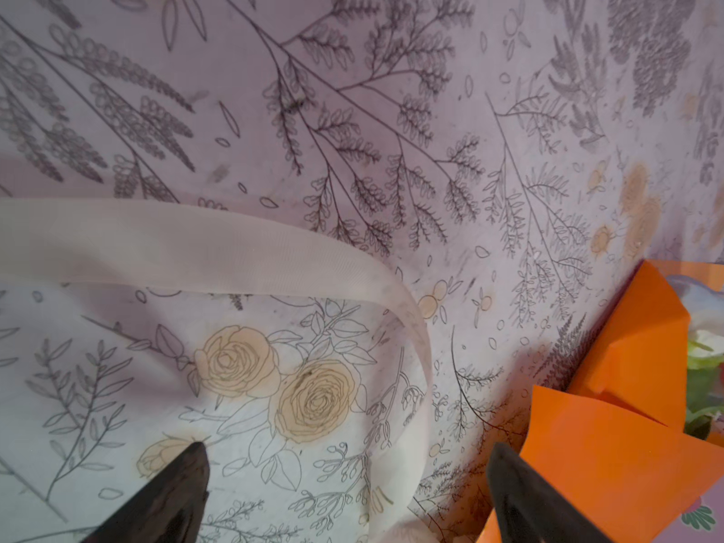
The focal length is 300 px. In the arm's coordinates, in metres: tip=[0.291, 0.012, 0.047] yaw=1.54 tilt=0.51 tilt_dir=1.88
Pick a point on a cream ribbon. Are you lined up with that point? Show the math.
Cream ribbon: pixel (122, 242)
Where the gripper would land: (303, 388)
Error right in the picture ≈ -0.050 m
Error up in the picture ≈ 0.062 m
Picture right, in the arm's axes = (cos(yaw), sin(yaw)) = (cos(1.54), sin(1.54)) = (0.031, 1.000)
Picture up, in the arm's axes = (-sin(yaw), cos(yaw)) = (-1.000, 0.031)
Move = error right * picture right + error up * picture up = -0.050 * (0.031, 1.000) + 0.062 * (-1.000, 0.031) = (-0.064, -0.048) m
New position = tip + move = (0.291, 0.012) + (-0.064, -0.048) = (0.227, -0.036) m
Distance to move = sqrt((-0.064)^2 + (-0.048)^2) = 0.080 m
Lined up (within 0.02 m)? 0.080 >= 0.02, so no
